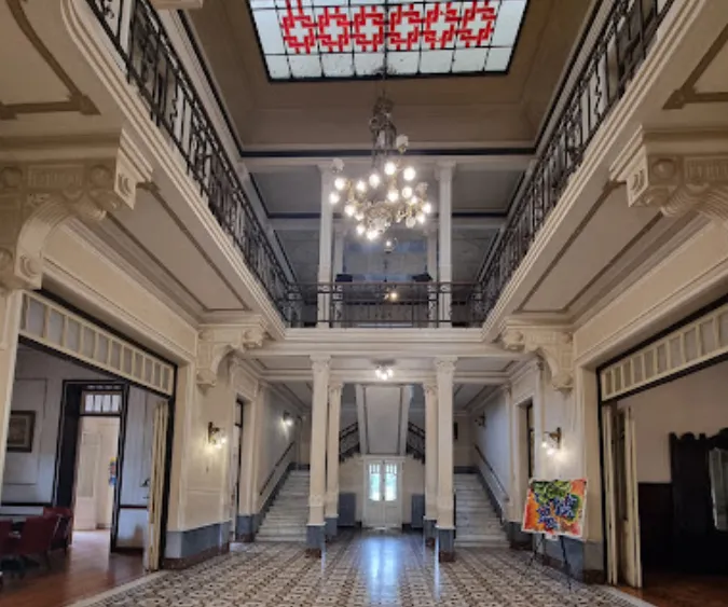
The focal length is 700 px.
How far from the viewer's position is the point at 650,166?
4402 millimetres

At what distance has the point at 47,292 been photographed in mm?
5809

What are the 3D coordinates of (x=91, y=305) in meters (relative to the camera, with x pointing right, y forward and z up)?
(-2.47, 6.33, -0.02)

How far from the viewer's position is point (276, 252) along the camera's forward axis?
15430mm

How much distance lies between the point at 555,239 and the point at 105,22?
4022mm

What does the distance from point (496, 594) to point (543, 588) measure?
77 centimetres

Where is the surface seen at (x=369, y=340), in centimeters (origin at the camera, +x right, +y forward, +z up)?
(8, 1080, -57)

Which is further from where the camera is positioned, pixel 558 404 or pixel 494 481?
pixel 494 481

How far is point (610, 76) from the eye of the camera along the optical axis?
8469 mm

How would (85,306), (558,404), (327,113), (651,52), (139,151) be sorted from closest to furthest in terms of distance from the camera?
(651,52) → (139,151) → (85,306) → (558,404) → (327,113)

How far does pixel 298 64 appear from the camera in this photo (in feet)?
37.4

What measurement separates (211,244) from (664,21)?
4294mm

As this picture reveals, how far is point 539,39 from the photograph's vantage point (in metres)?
10.6

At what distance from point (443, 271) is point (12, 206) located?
7.80 m

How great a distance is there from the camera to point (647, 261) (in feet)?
21.7

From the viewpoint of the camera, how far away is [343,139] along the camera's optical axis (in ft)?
39.8

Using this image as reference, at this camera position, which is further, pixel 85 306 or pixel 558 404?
pixel 558 404

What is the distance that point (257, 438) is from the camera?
1338 cm

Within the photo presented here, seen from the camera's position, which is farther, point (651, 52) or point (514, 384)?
point (514, 384)

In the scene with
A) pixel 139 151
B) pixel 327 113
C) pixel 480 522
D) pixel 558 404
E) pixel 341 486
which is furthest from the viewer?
pixel 341 486

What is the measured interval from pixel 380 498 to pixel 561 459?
8560 millimetres

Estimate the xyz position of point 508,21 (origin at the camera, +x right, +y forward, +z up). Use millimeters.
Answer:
(2134, 10344, 4173)

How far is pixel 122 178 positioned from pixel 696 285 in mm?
4485
